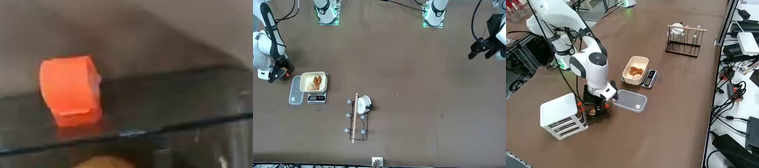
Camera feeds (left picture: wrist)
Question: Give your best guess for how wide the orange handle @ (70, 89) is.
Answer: Edge to edge, the orange handle @ (70, 89) spans 0.7 inches.

